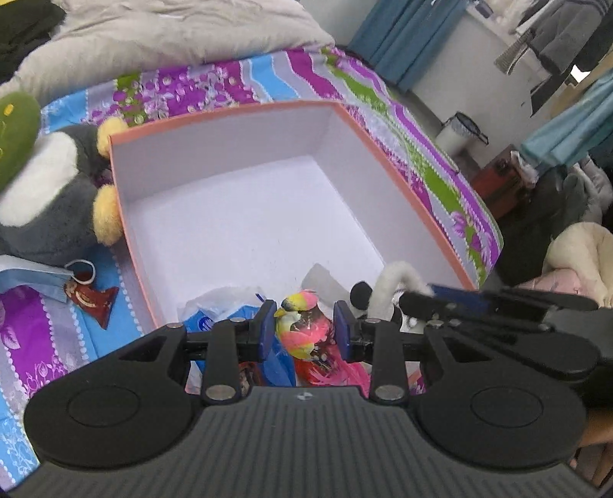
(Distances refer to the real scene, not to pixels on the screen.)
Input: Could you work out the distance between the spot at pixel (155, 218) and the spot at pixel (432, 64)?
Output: approximately 224.5 cm
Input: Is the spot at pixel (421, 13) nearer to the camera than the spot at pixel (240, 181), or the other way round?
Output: the spot at pixel (240, 181)
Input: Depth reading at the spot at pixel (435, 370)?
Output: approximately 7.2 cm
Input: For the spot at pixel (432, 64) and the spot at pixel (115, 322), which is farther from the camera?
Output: the spot at pixel (432, 64)
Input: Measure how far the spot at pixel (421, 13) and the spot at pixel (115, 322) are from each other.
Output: approximately 225.8 cm
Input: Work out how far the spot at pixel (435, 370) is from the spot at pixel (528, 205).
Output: approximately 162.8 cm
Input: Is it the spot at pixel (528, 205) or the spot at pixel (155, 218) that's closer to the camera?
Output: the spot at pixel (155, 218)
